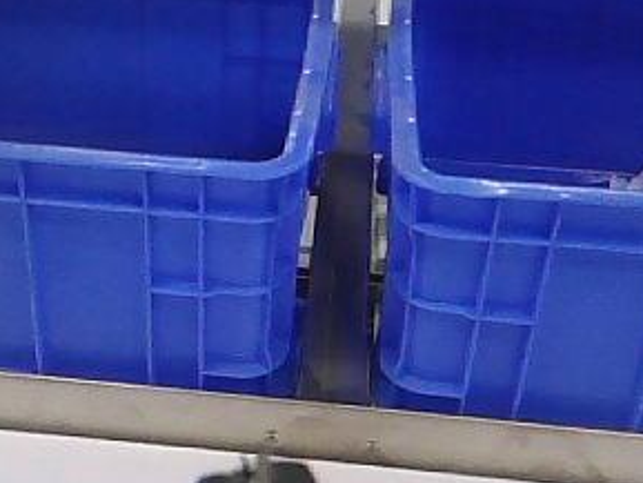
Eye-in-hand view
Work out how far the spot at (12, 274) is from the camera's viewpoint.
57.8 cm
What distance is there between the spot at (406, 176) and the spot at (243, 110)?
33.8 cm
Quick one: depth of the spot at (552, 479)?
60.9 cm
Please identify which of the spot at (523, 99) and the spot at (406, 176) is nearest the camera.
the spot at (406, 176)
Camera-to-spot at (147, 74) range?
83.5 cm
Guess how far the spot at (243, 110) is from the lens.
84.5 cm
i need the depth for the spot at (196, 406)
60.3 cm
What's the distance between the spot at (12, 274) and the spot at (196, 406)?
12.4 cm
